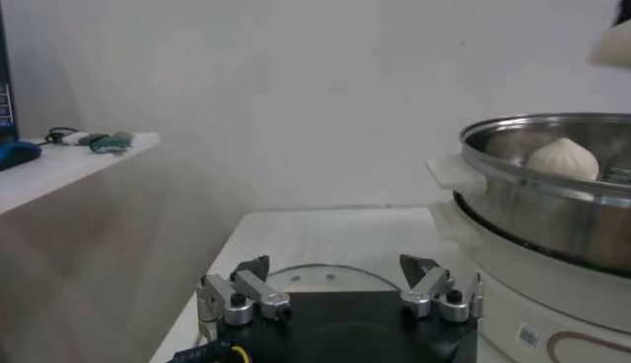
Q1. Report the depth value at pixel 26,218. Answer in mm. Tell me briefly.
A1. Pixel 26,218 sits about 824 mm away.

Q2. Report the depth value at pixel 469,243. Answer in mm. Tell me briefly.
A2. Pixel 469,243 sits about 339 mm away.

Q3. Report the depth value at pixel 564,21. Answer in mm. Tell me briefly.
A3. Pixel 564,21 sits about 559 mm away.

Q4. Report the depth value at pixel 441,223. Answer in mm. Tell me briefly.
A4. Pixel 441,223 sits about 366 mm away.

